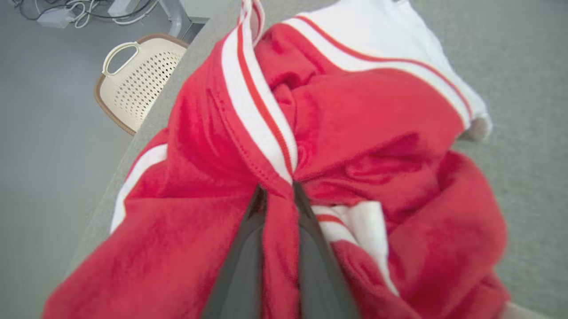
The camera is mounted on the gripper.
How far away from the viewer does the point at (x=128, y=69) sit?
Around 59.5 centimeters.
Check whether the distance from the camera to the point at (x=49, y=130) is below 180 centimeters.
Yep.
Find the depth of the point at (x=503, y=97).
Around 13.4 centimeters.
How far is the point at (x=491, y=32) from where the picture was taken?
Around 16.2 centimeters.
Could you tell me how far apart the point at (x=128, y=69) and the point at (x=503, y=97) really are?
Around 77.7 centimeters.
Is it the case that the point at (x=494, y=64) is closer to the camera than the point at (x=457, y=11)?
Yep.
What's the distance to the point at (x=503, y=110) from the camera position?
Around 13.0 centimeters.
